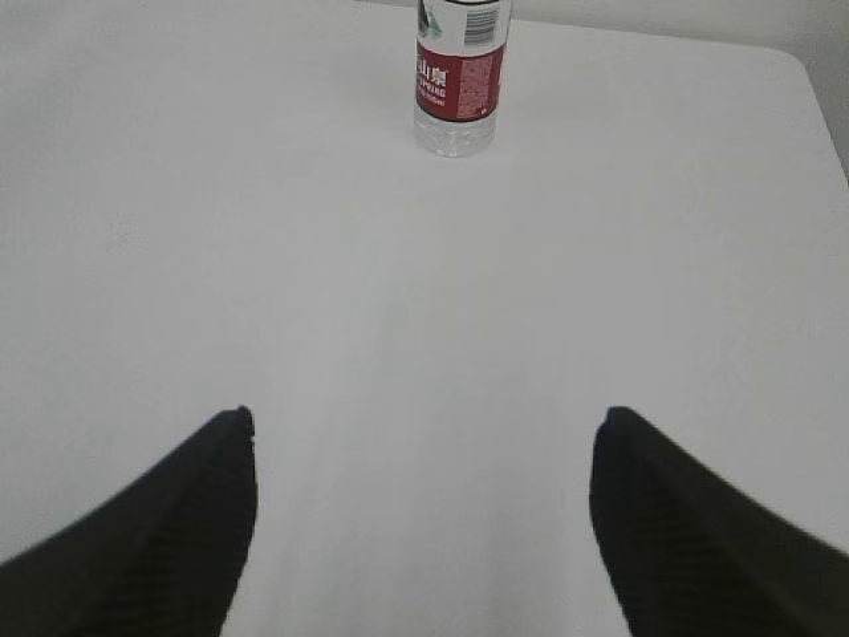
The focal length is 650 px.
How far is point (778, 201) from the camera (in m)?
0.487
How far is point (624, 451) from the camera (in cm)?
10.3
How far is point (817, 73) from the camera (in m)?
0.635
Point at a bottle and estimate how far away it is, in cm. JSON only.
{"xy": [460, 32], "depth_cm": 41.4}
